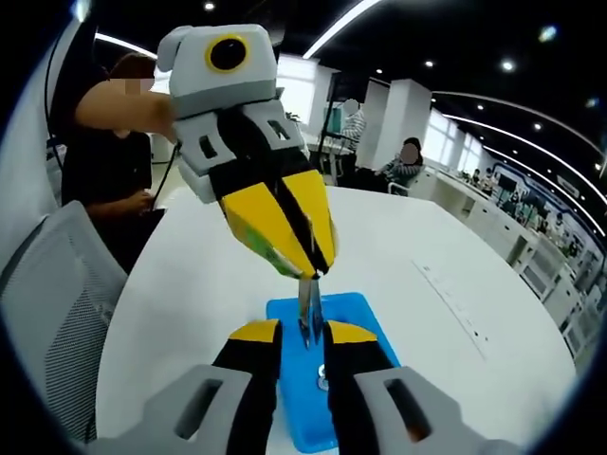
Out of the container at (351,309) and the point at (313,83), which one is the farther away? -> point at (313,83)
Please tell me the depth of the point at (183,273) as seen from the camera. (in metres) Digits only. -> 0.272
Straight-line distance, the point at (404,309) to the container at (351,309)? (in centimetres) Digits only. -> 12.1
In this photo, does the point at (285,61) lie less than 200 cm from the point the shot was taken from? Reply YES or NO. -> NO
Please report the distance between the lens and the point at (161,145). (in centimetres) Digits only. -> 294.1
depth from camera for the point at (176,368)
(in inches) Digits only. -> 5.9
